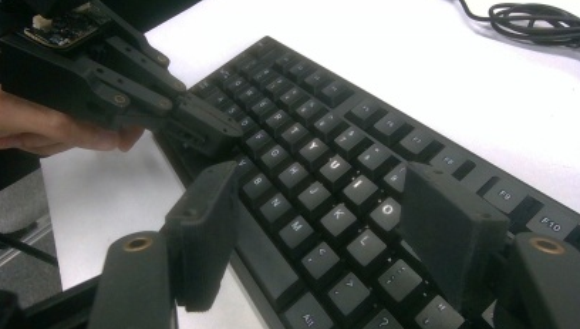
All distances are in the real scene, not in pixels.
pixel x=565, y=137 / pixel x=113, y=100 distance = 24 cm
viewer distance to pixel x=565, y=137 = 17 cm
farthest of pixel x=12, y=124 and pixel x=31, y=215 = pixel x=31, y=215
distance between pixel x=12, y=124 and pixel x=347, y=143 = 18 cm
